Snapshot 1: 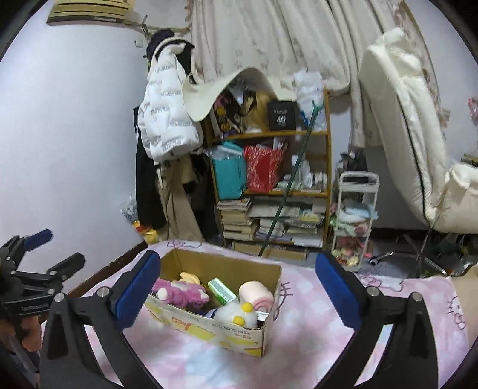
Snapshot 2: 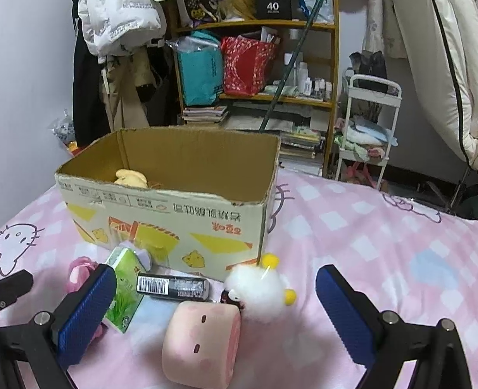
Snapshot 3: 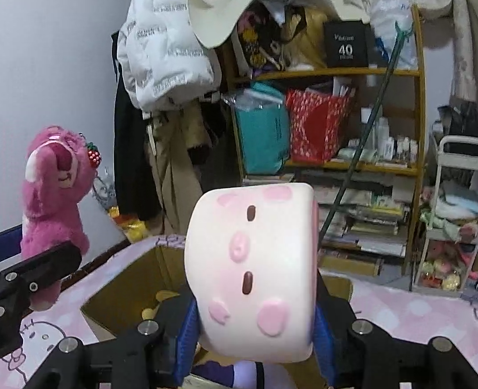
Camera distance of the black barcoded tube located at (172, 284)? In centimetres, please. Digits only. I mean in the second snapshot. 19.8
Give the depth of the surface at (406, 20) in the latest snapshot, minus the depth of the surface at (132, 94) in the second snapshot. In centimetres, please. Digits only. -35.5
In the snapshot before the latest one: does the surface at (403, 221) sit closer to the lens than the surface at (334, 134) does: Yes.
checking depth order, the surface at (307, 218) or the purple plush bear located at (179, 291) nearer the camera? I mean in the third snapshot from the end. purple plush bear located at (179, 291)
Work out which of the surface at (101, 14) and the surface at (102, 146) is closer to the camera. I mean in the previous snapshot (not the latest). surface at (102, 146)
